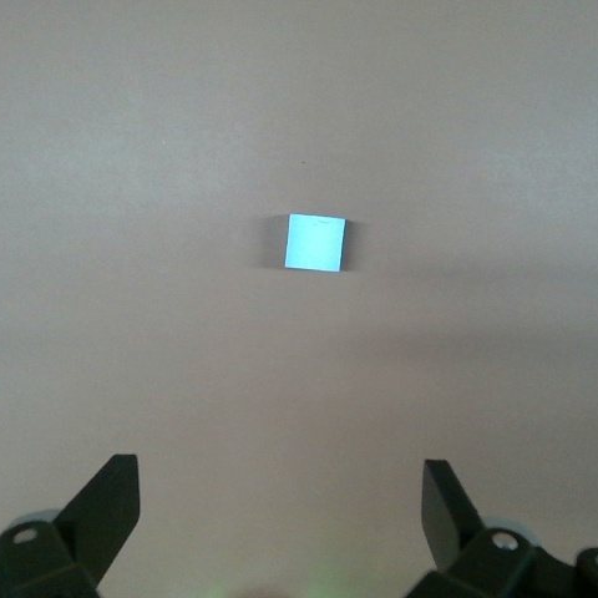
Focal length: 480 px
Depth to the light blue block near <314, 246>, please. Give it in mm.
539 mm.
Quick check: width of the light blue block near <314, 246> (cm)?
6.0 cm.
